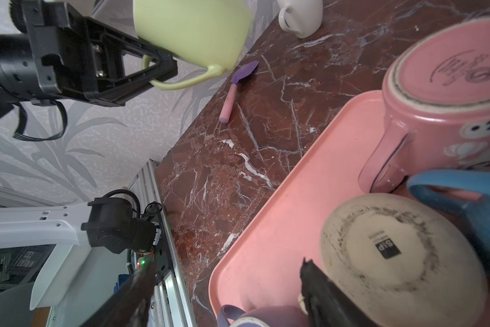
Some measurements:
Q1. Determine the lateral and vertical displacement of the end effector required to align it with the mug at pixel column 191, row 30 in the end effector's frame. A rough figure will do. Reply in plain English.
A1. The end effector points straight at the mug at pixel column 191, row 30 after shifting 29 millimetres left and 115 millimetres up.

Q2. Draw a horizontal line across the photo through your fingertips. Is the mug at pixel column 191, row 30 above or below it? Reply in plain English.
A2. In the photo, the mug at pixel column 191, row 30 is above the fingertips.

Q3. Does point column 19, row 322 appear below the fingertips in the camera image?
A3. Yes.

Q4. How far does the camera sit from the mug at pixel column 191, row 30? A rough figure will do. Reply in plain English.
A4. The estimated depth of the mug at pixel column 191, row 30 from the camera is 176 millimetres.

